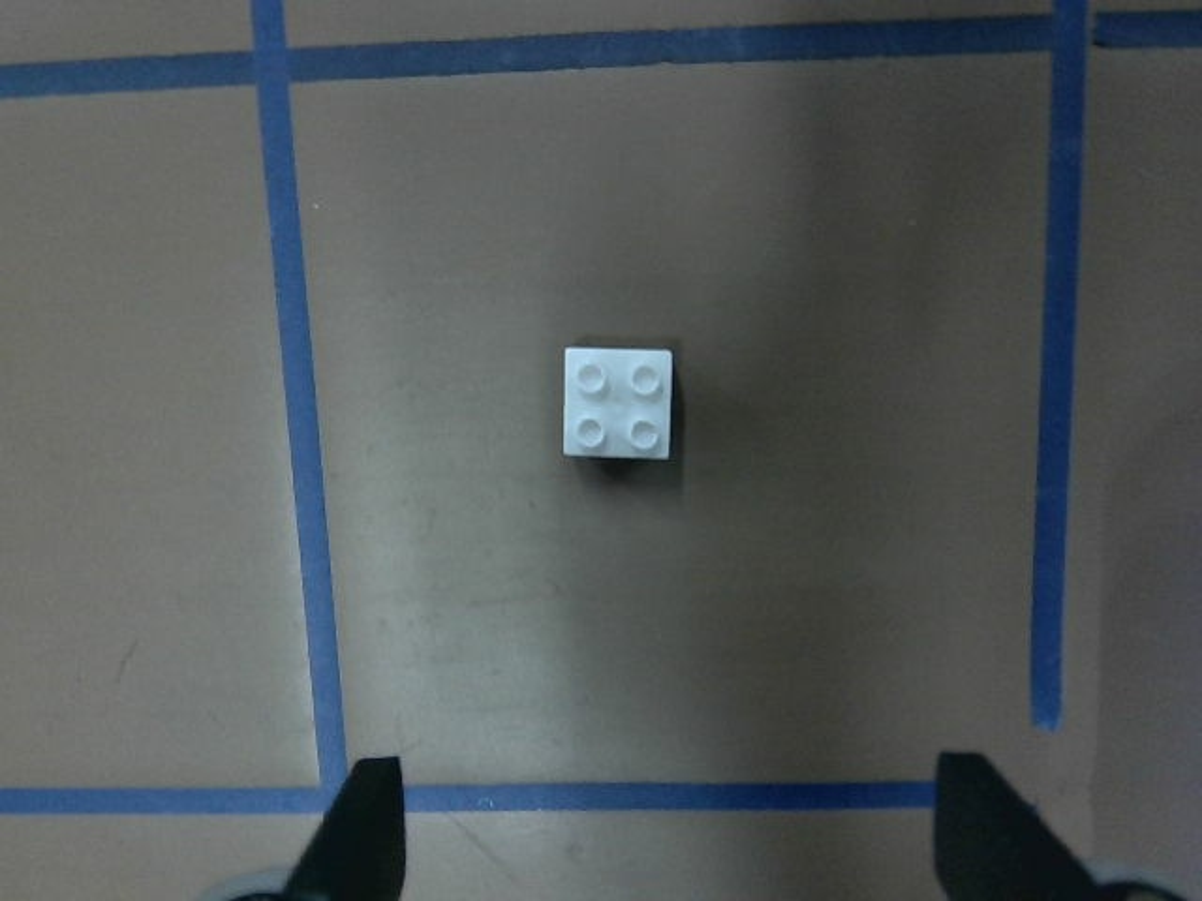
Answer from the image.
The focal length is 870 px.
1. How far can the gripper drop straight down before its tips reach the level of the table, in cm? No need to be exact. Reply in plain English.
To bring its tips level with the table, the hand must descend 14 centimetres.
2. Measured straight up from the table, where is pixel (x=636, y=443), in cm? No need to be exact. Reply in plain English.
Measured up from the table, pixel (x=636, y=443) is at 2 centimetres.
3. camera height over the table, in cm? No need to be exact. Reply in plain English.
The camera is 29 centimetres above the table.
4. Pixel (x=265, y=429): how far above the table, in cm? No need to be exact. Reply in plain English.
Measured up from the table, pixel (x=265, y=429) is at 0 centimetres.
